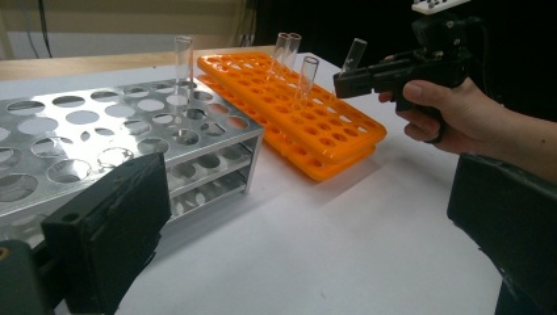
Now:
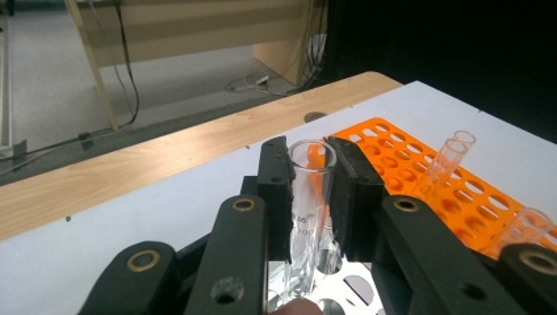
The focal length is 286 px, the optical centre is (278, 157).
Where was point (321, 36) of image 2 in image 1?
[251, 36]
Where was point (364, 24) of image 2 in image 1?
[288, 25]
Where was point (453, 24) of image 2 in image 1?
[355, 29]
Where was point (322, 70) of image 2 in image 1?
hidden
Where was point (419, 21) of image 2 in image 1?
[331, 26]
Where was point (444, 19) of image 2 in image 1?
[349, 24]
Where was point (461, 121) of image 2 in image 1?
hidden
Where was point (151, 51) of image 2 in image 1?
[74, 25]
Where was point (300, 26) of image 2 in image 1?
[232, 24]
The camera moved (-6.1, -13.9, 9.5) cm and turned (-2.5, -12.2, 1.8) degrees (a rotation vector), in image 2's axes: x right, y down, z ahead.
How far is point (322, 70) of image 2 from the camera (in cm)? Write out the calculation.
Match in image 1: hidden, so can't triangulate
Depth by eye ≈ 148.5 cm
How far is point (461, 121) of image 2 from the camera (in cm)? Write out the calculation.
Match in image 1: hidden, so can't triangulate
Depth by eye ≈ 45.3 cm
